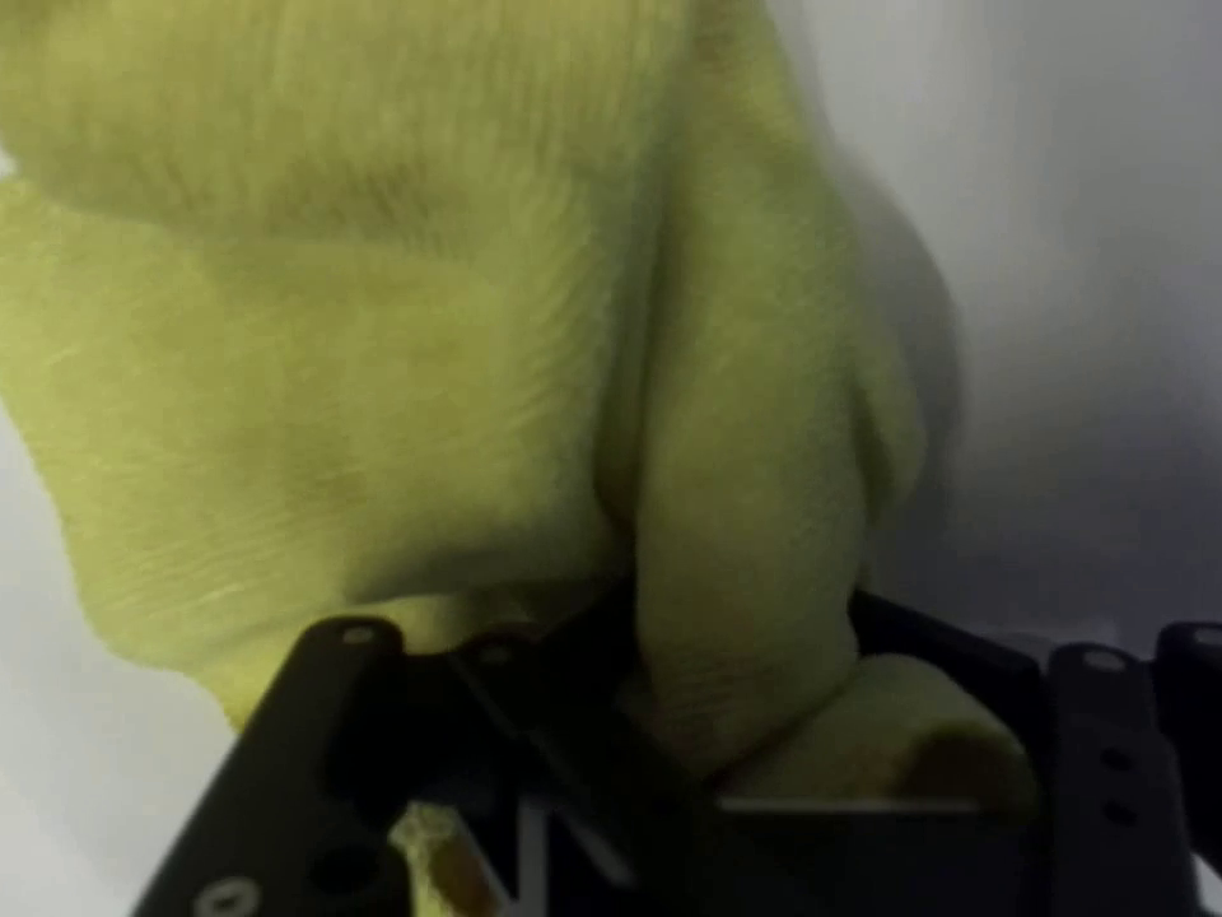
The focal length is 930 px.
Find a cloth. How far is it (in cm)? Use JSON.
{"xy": [433, 348], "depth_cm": 12.7}
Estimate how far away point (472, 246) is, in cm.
12.1
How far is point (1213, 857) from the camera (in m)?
0.114
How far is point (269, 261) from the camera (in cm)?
13.1
